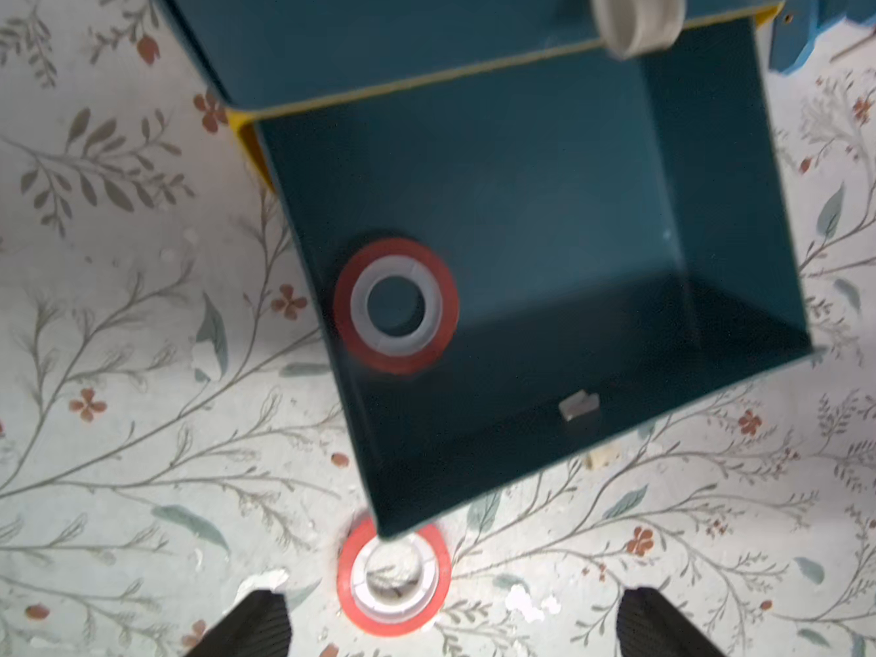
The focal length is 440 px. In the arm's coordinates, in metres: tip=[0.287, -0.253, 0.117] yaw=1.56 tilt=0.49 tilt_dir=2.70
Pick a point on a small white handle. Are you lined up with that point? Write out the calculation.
Small white handle: at (637, 1)
Spot straight below the gripper: (430, 519)
Error right in the image ≈ 0.032 m
Error up in the image ≈ 0.116 m
Image right, in the arm's axes = (cos(yaw), sin(yaw)) = (cos(1.56), sin(1.56)) = (0.011, 1.000)
Image up, in the arm's axes = (-sin(yaw), cos(yaw)) = (-1.000, 0.011)
Move = error right × image right + error up × image up = 0.032 × (0.011, 1.000) + 0.116 × (-1.000, 0.011) = (-0.116, 0.033) m
Goal = tip + move = (0.287, -0.253) + (-0.116, 0.033) = (0.171, -0.220) m
Length of the move = √((-0.116)² + 0.033²) = 0.121 m
Lined up (within 0.02 m)? 0.121 ≥ 0.02, so no
